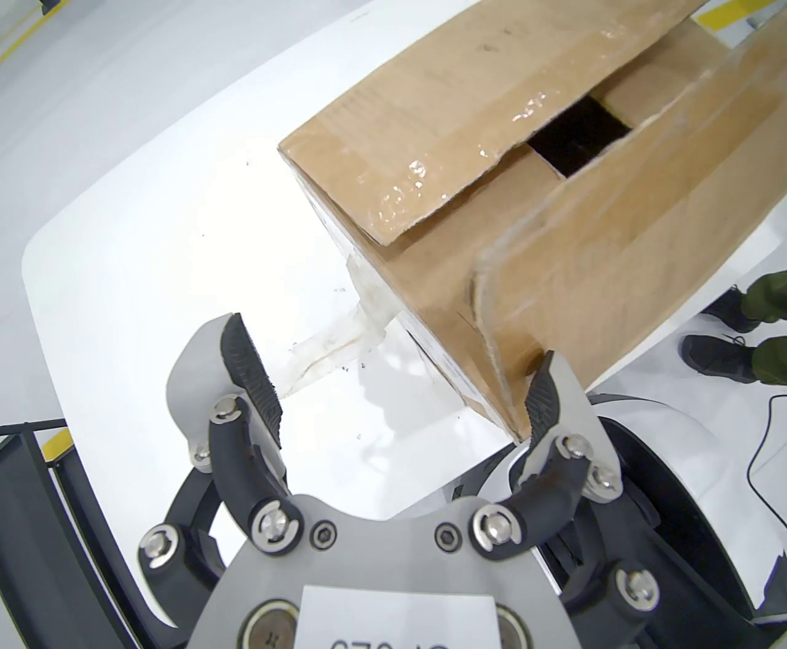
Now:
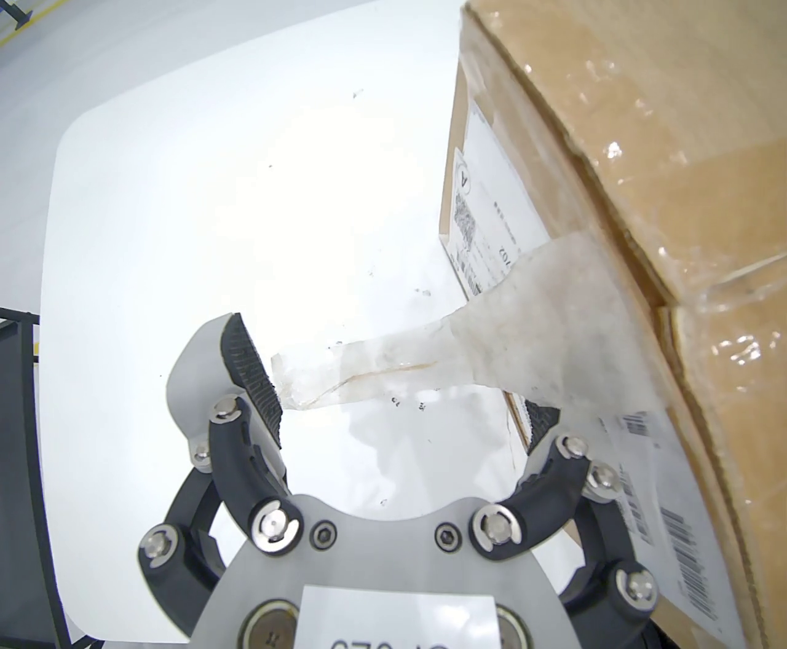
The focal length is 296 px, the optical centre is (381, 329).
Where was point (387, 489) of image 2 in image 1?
[358, 428]
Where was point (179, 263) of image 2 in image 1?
[161, 328]
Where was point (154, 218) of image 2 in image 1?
[128, 301]
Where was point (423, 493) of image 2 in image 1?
[381, 421]
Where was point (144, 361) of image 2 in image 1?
[159, 407]
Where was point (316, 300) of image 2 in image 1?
[270, 321]
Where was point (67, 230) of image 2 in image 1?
[59, 333]
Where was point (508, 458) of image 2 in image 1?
[428, 379]
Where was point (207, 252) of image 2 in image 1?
[179, 313]
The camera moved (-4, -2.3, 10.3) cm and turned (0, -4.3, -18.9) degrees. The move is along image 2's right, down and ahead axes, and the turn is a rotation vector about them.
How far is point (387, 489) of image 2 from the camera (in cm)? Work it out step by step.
Same point in image 1: (358, 428)
Lens distortion: small
Corrected for the turn = (358, 428) rotated by (0, 4.3, 18.9) degrees = (349, 418)
Disparity in y = 418 - 489 = -71 px
Pixels from centre = 418 - 329 = 89 px
Depth = (focal length * move down - pixels from centre * move ahead) / disparity = (296 * (-2.3) - 89 * 10.3) / (-71) = (-680.8 - 916.7) / (-71) = -1597.5 / (-71) = 22.5 cm
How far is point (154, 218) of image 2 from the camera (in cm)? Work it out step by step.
Same point in image 1: (128, 301)
Lens distortion: too large to triangulate
Depth ≈ 29.2 cm
